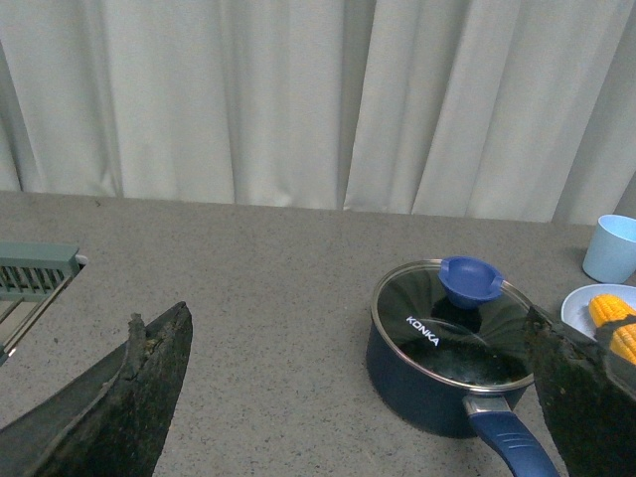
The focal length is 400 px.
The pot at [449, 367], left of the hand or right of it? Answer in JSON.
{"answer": "right"}
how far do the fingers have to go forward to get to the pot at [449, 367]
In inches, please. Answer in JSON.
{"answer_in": 6.3}
